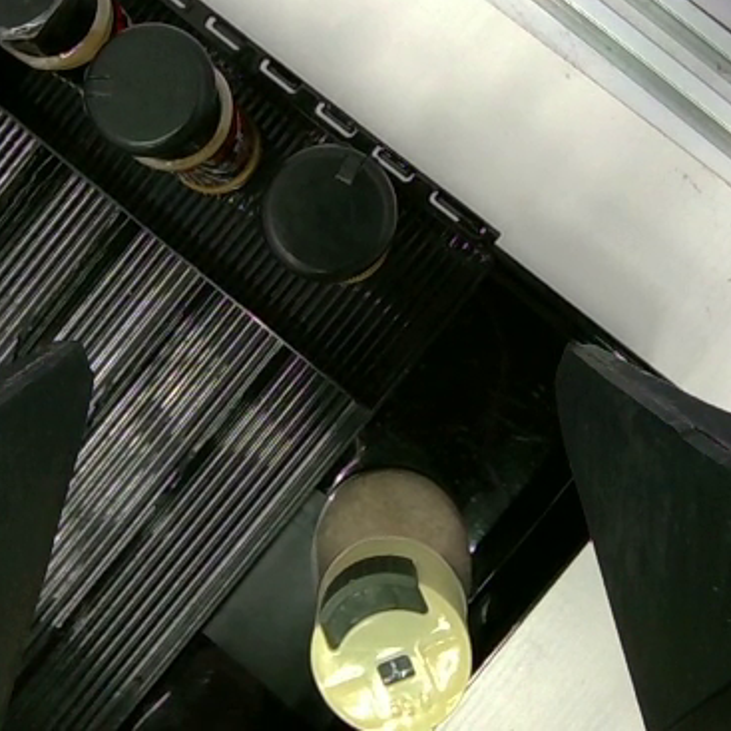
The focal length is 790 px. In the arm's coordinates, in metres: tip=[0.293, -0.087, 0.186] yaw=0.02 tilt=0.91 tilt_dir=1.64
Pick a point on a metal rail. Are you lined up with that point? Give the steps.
Metal rail: pixel (644, 74)
Going straight down, the gripper lands at: (353, 320)
Gap right in the image ≈ 0.131 m
Gap up in the image ≈ 0.108 m
Image right, in the arm's axes = (cos(yaw), sin(yaw)) = (cos(0.02), sin(0.02)) = (1.000, 0.020)
Image up, in the arm's axes = (-sin(yaw), cos(yaw)) = (-0.020, 1.000)
Move = gap right · image right + gap up · image up = 0.131 · (1.000, 0.020) + 0.108 · (-0.020, 1.000) = (0.129, 0.111) m
Goal = tip + move = (0.293, -0.087) + (0.129, 0.111) = (0.422, 0.024) m
Distance to move = √(0.129² + 0.111²) = 0.170 m
Lined up (within 0.02 m)? 0.170 ≥ 0.02, so no
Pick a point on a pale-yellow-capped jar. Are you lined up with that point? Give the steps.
Pale-yellow-capped jar: pixel (389, 632)
Going straight down, the gripper lands at: (353, 320)
Gap right in the image ≈ 0.013 m
Gap up in the image ≈ -0.084 m
Image right, in the arm's axes = (cos(yaw), sin(yaw)) = (cos(0.02), sin(0.02)) = (1.000, 0.020)
Image up, in the arm's axes = (-sin(yaw), cos(yaw)) = (-0.020, 1.000)
Move = gap right · image right + gap up · image up = 0.013 · (1.000, 0.020) + (-0.084) · (-0.020, 1.000) = (0.015, -0.084) m
Goal = tip + move = (0.293, -0.087) + (0.015, -0.084) = (0.308, -0.171) m
Distance to move = √(0.015² + (-0.084)²) = 0.085 m
Lined up (within 0.02 m)? 0.085 ≥ 0.02, so no
